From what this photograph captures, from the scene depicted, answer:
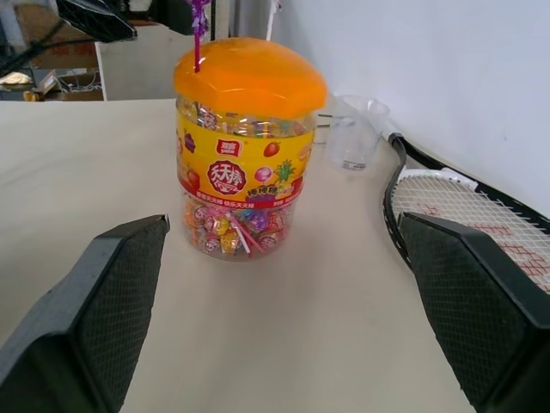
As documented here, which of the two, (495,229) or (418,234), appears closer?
(418,234)

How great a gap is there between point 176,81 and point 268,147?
0.09 metres

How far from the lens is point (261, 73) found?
26.7 centimetres

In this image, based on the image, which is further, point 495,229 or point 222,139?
point 495,229

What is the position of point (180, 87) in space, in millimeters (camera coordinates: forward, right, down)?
(275, -72, -95)

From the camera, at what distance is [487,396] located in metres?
0.06

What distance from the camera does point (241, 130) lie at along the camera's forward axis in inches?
10.91

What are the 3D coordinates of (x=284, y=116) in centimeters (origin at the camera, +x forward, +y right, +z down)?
(26.9, 1.2, -6.9)

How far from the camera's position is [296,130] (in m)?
0.28

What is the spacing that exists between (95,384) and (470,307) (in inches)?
2.91

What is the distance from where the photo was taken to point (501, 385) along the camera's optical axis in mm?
61

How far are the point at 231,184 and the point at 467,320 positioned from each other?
248 mm

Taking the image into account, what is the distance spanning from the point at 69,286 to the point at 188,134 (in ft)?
0.80

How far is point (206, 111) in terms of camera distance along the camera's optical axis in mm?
278

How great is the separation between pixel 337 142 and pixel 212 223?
29.6 centimetres

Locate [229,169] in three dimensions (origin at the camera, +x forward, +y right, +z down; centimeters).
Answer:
(29.4, -3.4, -2.9)

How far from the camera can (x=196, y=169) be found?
30.4cm

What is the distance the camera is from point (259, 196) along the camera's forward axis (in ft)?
1.02

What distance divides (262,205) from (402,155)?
356 millimetres

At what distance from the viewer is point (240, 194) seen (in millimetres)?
308

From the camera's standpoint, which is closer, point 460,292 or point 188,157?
point 460,292

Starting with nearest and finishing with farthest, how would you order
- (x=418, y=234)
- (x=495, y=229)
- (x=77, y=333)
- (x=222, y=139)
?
(x=77, y=333), (x=418, y=234), (x=222, y=139), (x=495, y=229)

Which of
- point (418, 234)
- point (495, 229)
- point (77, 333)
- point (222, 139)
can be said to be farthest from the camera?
point (495, 229)
